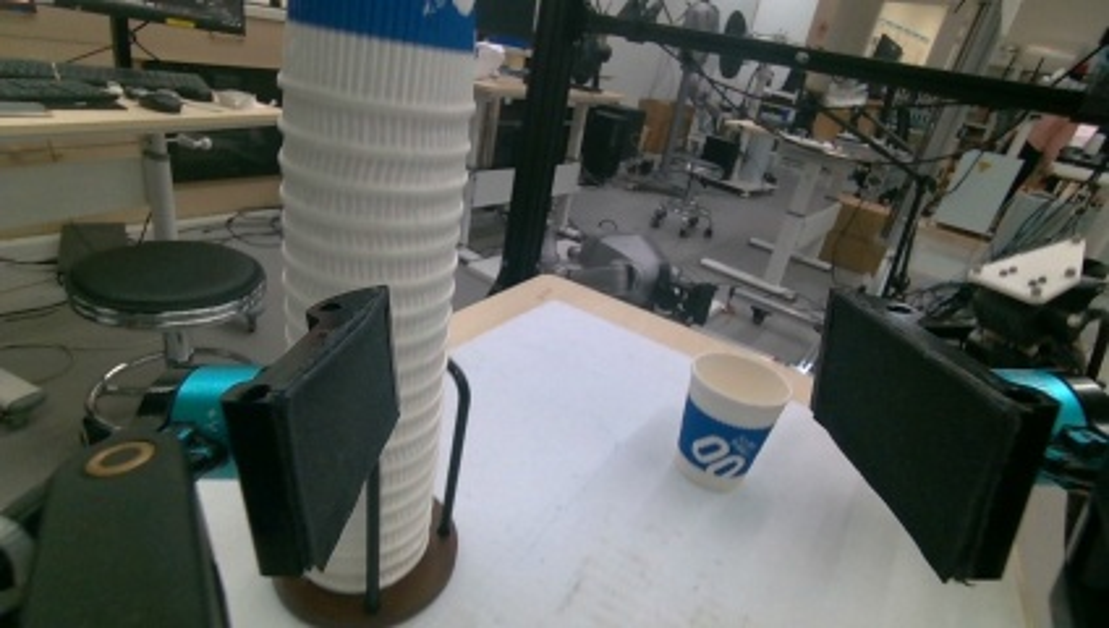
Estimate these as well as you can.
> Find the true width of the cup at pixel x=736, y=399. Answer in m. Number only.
0.061
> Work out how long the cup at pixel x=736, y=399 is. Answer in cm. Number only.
11.1
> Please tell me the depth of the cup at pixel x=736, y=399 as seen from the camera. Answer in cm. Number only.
41.1
